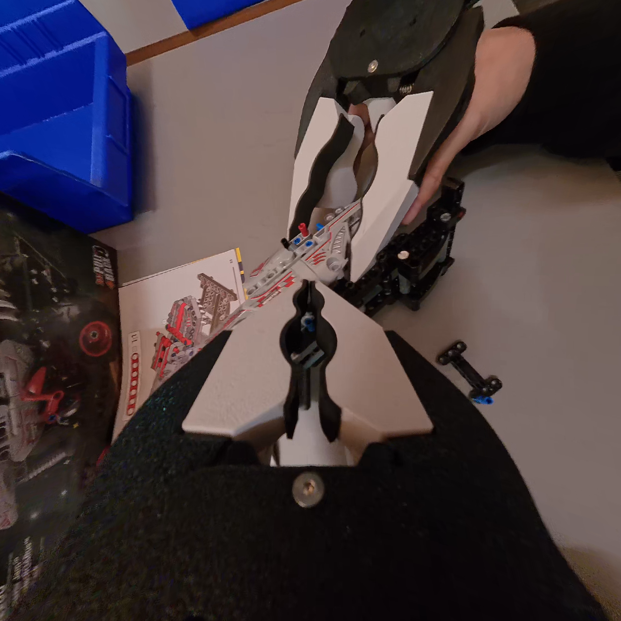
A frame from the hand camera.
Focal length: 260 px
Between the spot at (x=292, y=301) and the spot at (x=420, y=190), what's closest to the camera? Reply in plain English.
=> Comparing how far the spot at (x=292, y=301) and the spot at (x=420, y=190) are from the camera, the nearer is the spot at (x=292, y=301).
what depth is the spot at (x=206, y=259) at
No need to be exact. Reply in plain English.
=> The estimated depth of the spot at (x=206, y=259) from the camera is 25 cm.
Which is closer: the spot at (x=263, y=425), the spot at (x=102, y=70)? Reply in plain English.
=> In the comparison between the spot at (x=263, y=425) and the spot at (x=102, y=70), the closer to the camera is the spot at (x=263, y=425).
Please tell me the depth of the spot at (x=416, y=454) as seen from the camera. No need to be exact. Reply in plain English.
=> Looking through the camera, the spot at (x=416, y=454) is about 6 cm away.
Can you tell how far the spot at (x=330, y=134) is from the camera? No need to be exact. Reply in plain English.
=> The estimated depth of the spot at (x=330, y=134) from the camera is 16 cm.
